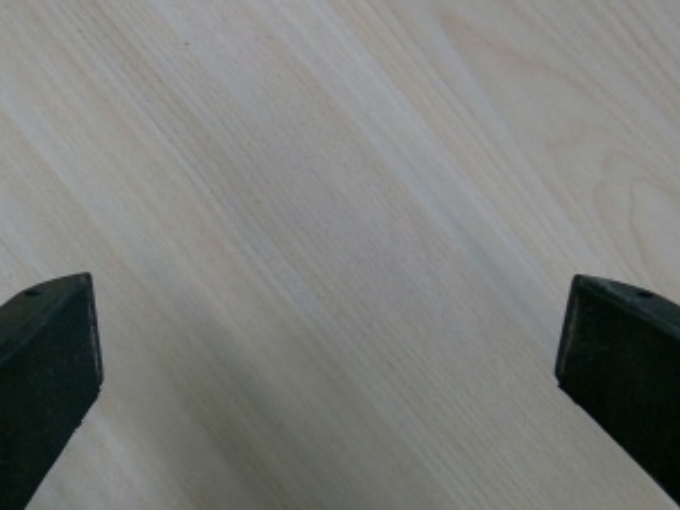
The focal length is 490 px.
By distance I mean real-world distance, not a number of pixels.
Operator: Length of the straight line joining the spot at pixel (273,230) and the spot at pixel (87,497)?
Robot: 87 mm.
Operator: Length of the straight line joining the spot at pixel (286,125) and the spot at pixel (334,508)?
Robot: 112 mm.
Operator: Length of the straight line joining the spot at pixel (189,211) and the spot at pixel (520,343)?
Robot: 109 mm.
